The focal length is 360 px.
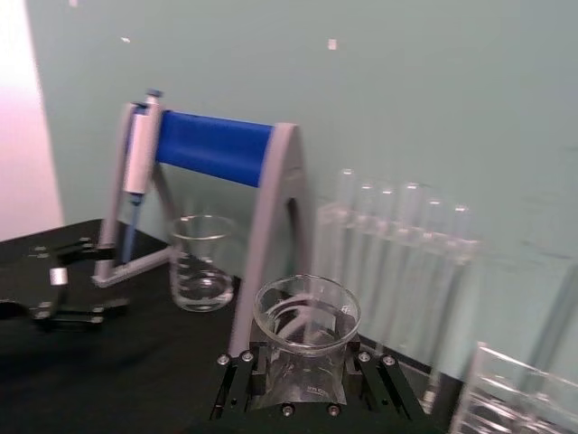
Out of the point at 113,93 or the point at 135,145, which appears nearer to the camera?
the point at 135,145

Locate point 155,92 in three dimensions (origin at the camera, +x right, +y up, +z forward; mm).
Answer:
(-169, 161, 458)

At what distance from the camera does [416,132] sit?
37.5 cm

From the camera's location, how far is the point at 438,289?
1.316ft

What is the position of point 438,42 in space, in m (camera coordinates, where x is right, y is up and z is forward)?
(0.147, 0.169, 0.341)

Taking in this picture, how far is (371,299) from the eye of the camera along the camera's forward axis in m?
0.457

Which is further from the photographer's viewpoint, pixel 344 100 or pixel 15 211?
pixel 15 211

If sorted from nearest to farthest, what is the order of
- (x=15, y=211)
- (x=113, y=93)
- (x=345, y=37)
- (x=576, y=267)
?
(x=576, y=267) → (x=345, y=37) → (x=113, y=93) → (x=15, y=211)

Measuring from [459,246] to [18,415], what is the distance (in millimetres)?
442

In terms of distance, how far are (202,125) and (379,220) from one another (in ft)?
0.785

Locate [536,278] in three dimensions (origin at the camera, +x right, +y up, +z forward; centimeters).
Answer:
(24.3, -6.0, 34.1)

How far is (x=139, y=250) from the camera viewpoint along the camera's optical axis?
67.0cm

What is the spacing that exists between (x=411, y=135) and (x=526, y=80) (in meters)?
0.109

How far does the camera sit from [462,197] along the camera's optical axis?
0.363 m

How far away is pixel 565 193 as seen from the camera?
311 mm

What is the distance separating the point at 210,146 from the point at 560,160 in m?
0.352

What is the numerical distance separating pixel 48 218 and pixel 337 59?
0.937 metres

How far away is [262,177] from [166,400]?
0.816 feet

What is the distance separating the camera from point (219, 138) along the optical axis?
41.7 cm

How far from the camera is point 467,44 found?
1.074 ft

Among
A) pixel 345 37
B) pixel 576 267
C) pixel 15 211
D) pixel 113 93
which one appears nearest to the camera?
pixel 576 267

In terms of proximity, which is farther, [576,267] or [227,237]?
[227,237]

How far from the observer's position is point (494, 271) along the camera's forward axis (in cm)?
36.3
